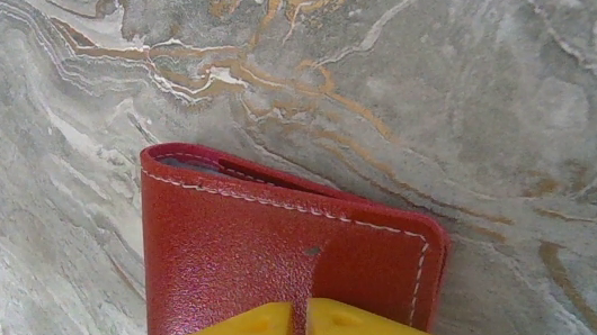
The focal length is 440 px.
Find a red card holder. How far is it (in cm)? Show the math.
Location: (243, 235)
Opposite edges: (145, 237), (430, 320)
Size in the image = √((430 − 145)² + (320 − 237)²) = 297 px
Real size ≈ 6.7 cm
Depth = focal length × real size / size in the image = 440 × 6.7 / 297 = 9.9 cm
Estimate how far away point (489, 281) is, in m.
0.085
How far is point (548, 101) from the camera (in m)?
0.073
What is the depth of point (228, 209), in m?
0.093
